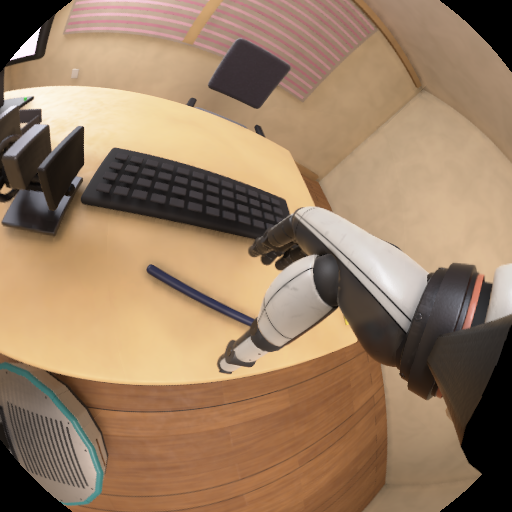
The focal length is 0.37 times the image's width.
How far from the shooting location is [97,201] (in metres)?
0.216

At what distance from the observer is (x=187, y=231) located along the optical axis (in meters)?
0.308

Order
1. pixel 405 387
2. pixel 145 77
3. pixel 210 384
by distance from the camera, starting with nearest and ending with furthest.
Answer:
pixel 210 384 → pixel 145 77 → pixel 405 387

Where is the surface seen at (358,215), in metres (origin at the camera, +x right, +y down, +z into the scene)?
(1.448, -0.572, 2.371)

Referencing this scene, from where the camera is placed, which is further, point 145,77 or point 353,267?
point 145,77

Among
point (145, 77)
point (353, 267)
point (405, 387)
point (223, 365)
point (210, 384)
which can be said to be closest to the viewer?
point (353, 267)

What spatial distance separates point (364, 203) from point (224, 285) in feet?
8.734

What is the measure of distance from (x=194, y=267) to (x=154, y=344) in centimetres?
13.2

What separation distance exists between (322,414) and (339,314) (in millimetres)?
1236

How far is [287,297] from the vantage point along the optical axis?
0.106 m

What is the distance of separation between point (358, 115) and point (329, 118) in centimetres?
47.5

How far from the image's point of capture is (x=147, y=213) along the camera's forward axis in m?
0.265

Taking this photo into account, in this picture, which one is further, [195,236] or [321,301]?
[195,236]

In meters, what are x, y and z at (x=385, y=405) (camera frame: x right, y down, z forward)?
(1.597, 1.844, 1.424)

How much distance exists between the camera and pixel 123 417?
48.3 cm

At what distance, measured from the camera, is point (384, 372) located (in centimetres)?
162.5

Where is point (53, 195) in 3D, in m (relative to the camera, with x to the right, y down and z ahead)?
(-0.238, -0.071, 0.122)

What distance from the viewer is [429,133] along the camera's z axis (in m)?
1.354

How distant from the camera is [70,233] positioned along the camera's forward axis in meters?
0.184

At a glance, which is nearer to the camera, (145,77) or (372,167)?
(145,77)

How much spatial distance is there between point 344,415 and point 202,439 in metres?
1.228

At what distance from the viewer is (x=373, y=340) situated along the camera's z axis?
0.223 feet

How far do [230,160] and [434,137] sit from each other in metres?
2.803
